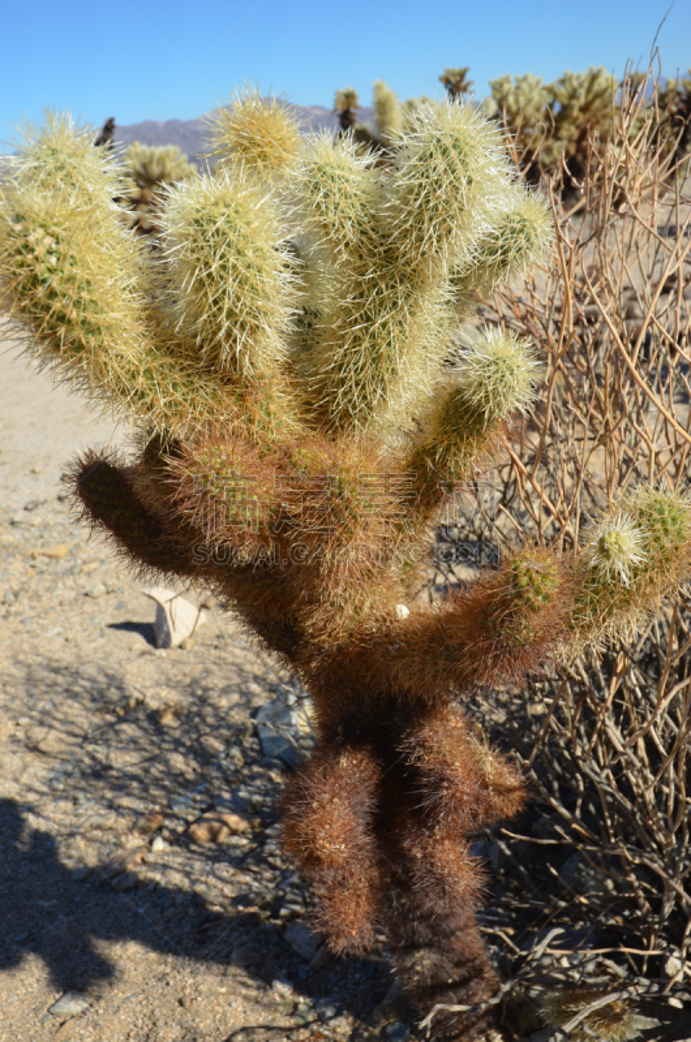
**narrower than 5 cm, the cactus segment @ (x=227, y=271)? Yes or no?**
no

**which one closer to camera, the small rock @ (x=174, y=618) or the cactus segment @ (x=227, y=271)?**
That's the cactus segment.

**gripper aperture needed for the small rock @ (x=174, y=618)? (Unit: centimeters)**
Best guess: 6.5 cm.

**How far would I have to move to get from the cactus segment @ (x=227, y=271) to the small rock @ (x=174, y=618) in a straight line? (Unit: centimeters)**
~53.9 cm

